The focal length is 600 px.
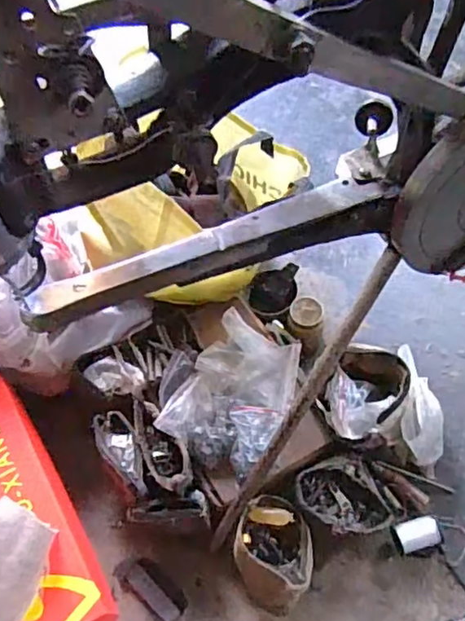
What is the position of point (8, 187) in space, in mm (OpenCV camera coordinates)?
(-107, -59, 289)

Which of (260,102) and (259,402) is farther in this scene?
(260,102)

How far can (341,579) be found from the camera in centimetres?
69.4

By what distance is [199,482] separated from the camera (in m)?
0.681

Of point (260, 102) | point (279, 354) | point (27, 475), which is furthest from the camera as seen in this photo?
point (260, 102)

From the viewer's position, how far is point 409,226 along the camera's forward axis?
0.428 meters

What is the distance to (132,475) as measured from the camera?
0.636 metres

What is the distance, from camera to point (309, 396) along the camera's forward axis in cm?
56.0

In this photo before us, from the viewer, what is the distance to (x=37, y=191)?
302 millimetres

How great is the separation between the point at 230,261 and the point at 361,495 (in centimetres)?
39.7

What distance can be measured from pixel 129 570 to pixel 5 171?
530 mm

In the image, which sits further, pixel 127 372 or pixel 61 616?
pixel 127 372

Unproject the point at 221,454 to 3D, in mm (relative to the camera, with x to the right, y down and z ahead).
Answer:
(-13, 164, 681)

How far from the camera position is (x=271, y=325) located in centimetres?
77.5

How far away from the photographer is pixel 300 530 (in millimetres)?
658

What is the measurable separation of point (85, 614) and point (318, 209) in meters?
0.434

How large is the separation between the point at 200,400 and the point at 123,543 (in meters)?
0.194

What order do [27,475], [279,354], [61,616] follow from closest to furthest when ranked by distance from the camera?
[61,616] < [27,475] < [279,354]

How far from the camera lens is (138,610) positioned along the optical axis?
65.4 cm

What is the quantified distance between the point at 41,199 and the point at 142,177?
0.174 feet

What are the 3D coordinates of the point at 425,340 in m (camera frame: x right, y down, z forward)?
(0.272, 0.042, 0.852)

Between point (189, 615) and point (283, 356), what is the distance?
30.7 cm
